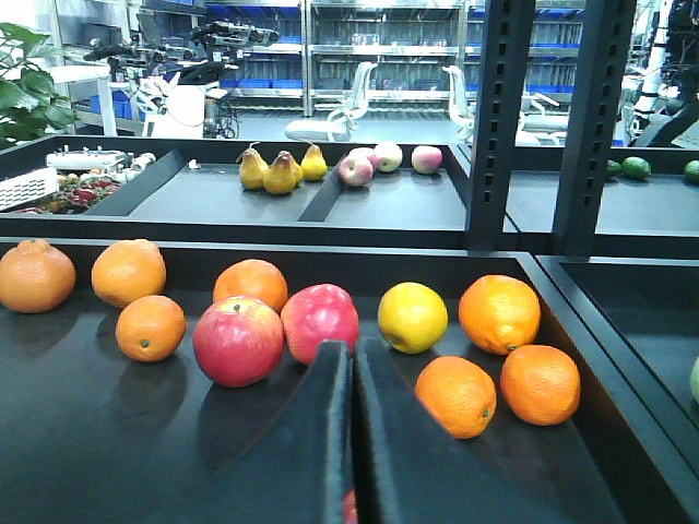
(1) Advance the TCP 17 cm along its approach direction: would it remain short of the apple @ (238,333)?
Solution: Yes.
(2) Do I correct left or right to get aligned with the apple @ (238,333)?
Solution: Left.
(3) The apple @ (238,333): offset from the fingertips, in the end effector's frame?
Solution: Left by 10.4 cm, down by 20.7 cm, forward by 38.1 cm.
